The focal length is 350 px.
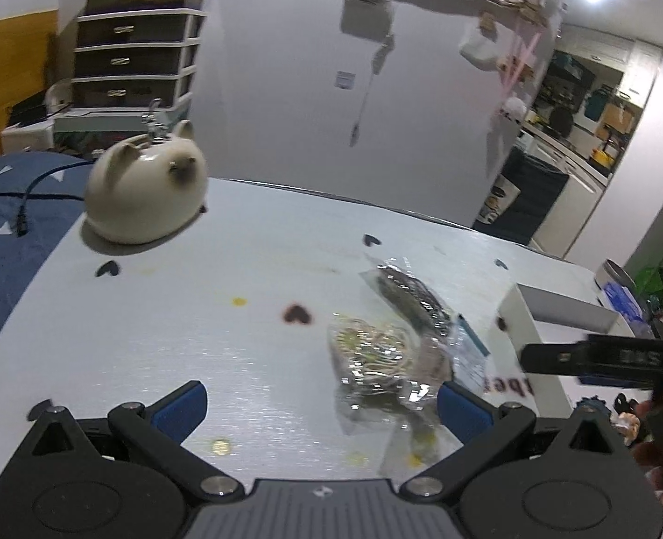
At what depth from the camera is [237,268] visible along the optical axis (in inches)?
15.41

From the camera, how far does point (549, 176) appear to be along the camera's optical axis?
1286mm

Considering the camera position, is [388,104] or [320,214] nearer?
[320,214]

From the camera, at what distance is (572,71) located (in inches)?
81.48

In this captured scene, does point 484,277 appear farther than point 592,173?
No

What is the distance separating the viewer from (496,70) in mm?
965

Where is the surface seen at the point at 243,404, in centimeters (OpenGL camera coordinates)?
(-7.3, -11.1, -26.6)

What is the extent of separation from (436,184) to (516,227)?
1.696 feet

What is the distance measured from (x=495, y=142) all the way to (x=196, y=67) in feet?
3.530

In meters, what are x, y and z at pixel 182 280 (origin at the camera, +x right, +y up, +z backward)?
(-0.162, -0.010, -0.355)

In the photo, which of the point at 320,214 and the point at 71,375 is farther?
the point at 320,214

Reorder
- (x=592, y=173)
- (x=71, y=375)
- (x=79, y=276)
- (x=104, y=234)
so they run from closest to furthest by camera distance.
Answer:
1. (x=71, y=375)
2. (x=79, y=276)
3. (x=104, y=234)
4. (x=592, y=173)

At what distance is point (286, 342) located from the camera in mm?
330

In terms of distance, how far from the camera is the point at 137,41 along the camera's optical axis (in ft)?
2.144

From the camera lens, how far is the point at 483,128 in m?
1.114

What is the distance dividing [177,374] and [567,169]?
8.729 ft

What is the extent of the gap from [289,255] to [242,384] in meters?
0.195

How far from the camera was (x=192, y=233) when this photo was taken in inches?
16.57

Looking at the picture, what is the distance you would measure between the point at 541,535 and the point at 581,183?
8.423ft

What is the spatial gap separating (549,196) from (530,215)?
13.7cm

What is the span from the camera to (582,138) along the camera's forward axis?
90.35 inches

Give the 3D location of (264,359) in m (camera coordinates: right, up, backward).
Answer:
(-0.061, -0.082, -0.307)

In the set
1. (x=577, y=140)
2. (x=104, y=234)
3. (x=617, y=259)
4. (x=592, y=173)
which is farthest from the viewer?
(x=577, y=140)
